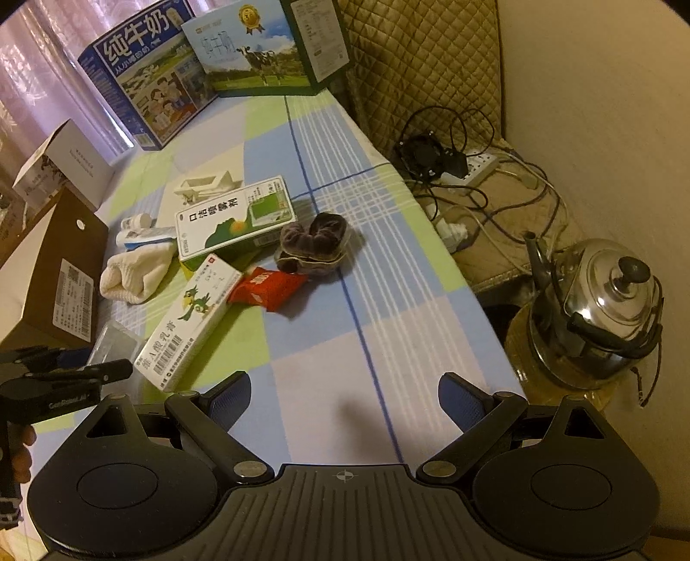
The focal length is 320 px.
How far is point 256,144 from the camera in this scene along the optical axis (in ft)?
1.335

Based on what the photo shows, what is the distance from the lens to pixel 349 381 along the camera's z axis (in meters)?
0.224

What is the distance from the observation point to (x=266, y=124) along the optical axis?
0.429m

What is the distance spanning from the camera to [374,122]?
64.3cm

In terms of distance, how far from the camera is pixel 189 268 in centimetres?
27.8

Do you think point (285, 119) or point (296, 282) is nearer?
point (296, 282)

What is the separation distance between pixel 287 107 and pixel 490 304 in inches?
21.77

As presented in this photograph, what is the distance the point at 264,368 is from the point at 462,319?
0.511 ft

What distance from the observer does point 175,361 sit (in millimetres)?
239

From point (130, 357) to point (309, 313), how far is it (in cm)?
17.2

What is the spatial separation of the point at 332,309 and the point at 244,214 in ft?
0.387

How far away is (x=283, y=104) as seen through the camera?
0.451 m

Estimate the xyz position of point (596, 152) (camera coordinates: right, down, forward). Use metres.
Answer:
(0.490, -0.282, 0.438)

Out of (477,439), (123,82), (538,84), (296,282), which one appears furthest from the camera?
(538,84)

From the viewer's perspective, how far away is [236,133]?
1.449 feet

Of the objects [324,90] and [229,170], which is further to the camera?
[324,90]

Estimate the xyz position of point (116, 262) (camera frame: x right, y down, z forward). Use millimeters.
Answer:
(-247, -39, 286)

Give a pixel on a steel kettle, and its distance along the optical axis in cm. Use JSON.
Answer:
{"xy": [604, 311], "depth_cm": 33.2}
